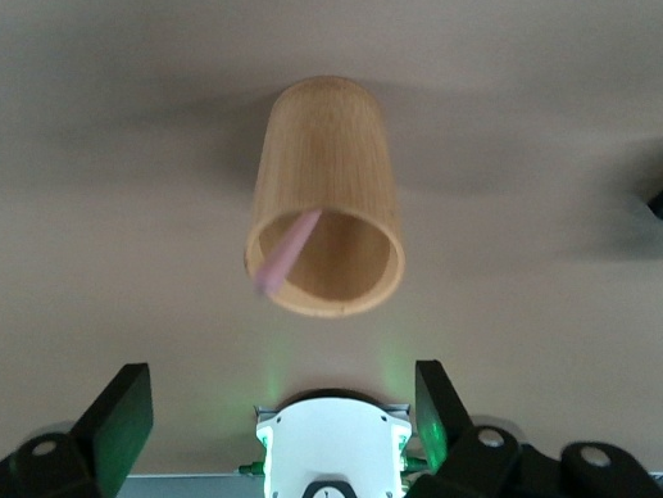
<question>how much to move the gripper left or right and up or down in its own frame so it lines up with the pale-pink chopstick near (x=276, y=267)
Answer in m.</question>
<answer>The gripper should go 0.005 m to the left and 0.027 m up.</answer>
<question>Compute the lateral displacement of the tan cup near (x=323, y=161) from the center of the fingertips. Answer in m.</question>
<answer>Approximately 0.015 m to the right.</answer>
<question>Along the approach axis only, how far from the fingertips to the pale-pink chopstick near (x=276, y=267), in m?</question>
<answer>That'd be 0.030 m.</answer>
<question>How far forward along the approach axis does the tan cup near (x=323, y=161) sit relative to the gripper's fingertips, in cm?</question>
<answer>Approximately 10.5 cm.</answer>
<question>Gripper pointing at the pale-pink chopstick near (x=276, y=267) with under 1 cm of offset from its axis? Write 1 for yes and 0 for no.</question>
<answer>0</answer>
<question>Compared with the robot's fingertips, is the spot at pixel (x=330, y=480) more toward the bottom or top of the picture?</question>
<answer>The spot at pixel (x=330, y=480) is closer to the bottom edge than the robot's fingertips.</answer>
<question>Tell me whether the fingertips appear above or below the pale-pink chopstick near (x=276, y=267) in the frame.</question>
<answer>In the frame, the fingertips are below the pale-pink chopstick near (x=276, y=267).</answer>
